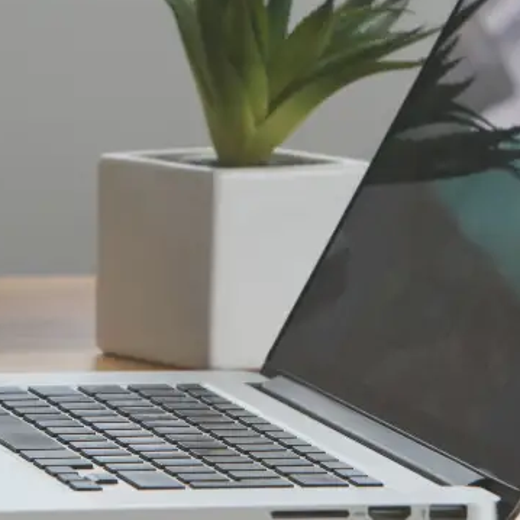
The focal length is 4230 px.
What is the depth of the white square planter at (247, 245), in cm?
159.1
